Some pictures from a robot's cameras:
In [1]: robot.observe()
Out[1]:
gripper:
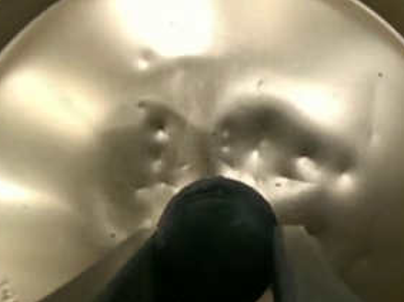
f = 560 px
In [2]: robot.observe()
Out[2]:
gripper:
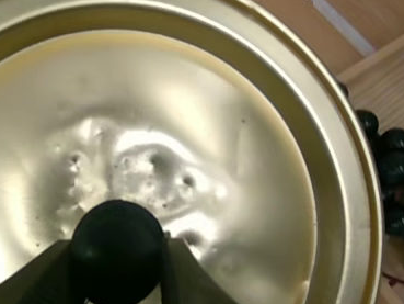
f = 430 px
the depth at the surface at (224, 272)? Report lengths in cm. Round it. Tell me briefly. About 17 cm.
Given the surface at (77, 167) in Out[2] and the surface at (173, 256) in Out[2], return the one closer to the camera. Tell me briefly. Closer: the surface at (173, 256) in Out[2]
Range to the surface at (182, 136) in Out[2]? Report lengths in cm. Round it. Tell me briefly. Looks like 17 cm.
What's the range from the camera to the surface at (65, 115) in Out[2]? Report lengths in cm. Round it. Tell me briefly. Roughly 16 cm.
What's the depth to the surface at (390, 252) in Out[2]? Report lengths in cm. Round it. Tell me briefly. Approximately 29 cm.
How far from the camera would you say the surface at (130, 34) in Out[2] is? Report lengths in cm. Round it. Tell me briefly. It's about 17 cm away.
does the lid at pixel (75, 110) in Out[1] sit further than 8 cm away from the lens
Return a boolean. True
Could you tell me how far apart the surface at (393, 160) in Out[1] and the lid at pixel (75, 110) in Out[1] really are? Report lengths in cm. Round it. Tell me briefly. Around 10 cm, point to point.
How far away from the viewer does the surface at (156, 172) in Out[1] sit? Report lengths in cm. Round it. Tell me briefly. Approximately 17 cm.
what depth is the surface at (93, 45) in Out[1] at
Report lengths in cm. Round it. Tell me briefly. About 17 cm.
